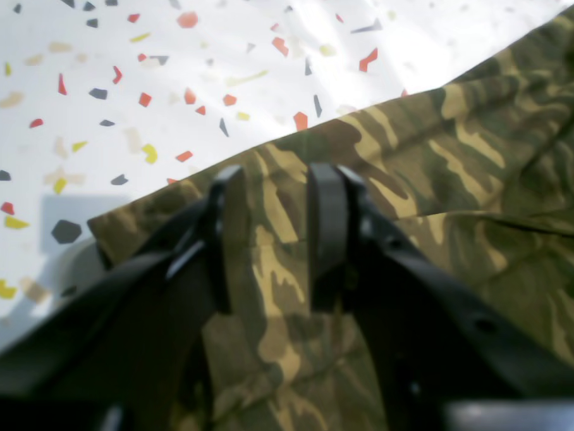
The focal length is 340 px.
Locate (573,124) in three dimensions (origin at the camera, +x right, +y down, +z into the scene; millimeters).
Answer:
(205, -65, 244)

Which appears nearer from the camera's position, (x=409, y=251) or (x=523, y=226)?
(x=409, y=251)

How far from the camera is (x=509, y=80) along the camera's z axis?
0.240 metres

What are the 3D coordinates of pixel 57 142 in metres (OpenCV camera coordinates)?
(-0.133, -0.043, 0.198)

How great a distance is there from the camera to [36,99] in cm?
20.1

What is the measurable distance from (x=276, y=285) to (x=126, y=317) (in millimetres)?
119

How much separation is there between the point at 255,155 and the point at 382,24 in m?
0.142

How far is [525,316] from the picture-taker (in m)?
0.198

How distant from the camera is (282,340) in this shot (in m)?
0.173

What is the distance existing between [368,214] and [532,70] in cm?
24.6

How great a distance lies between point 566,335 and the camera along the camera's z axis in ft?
0.663

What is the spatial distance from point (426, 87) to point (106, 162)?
21.2cm

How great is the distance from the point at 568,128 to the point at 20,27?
0.370m

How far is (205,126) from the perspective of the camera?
0.211 metres

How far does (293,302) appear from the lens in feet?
0.587

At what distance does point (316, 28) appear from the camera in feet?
0.769

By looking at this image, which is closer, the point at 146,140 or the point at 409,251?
the point at 409,251

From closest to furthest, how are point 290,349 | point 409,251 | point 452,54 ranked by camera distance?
point 409,251 < point 290,349 < point 452,54

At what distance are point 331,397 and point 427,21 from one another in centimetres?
25.6

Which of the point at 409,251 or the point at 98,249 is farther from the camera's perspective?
the point at 98,249

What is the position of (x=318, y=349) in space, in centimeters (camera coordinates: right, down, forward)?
(1.6, 6.9, 17.6)

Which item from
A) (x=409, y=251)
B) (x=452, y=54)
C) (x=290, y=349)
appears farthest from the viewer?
(x=452, y=54)

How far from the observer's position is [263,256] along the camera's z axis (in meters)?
0.181
